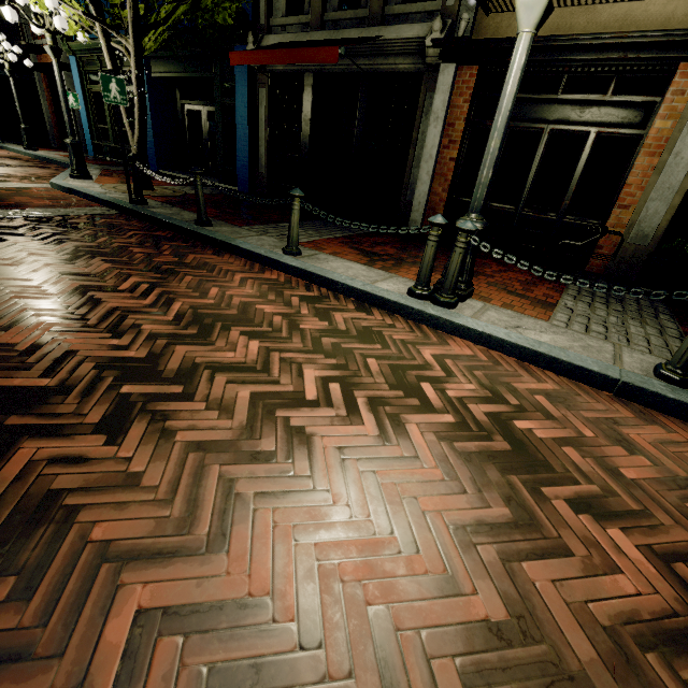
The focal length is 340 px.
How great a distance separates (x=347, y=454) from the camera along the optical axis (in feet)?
6.17

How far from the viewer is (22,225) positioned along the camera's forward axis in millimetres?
4973

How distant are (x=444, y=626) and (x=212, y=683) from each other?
78 centimetres

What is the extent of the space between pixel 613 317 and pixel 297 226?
4.09m

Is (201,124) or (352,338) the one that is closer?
(352,338)

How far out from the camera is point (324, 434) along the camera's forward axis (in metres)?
1.99

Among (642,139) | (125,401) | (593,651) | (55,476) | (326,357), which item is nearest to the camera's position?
(593,651)

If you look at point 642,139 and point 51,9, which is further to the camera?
point 51,9

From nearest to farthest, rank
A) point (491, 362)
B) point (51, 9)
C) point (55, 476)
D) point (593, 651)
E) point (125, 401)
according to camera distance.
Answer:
point (593, 651) → point (55, 476) → point (125, 401) → point (491, 362) → point (51, 9)

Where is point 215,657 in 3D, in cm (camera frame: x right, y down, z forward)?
(-40, 98, 107)

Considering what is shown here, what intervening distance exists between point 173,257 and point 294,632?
14.7ft

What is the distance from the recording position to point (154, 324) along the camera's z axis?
2.89 metres

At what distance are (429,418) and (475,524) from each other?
0.73 metres

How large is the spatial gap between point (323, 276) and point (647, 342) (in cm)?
351

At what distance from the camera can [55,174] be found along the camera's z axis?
982 centimetres

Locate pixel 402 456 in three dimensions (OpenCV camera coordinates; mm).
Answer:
(327, 626, 1918)

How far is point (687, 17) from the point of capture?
500 centimetres

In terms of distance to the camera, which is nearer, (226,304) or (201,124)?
(226,304)

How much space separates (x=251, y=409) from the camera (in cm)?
211

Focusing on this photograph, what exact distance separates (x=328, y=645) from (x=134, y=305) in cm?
304

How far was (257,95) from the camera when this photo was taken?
9469 mm

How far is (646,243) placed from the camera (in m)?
5.79

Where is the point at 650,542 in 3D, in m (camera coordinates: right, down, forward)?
(1.45, 0.94, 1.63)
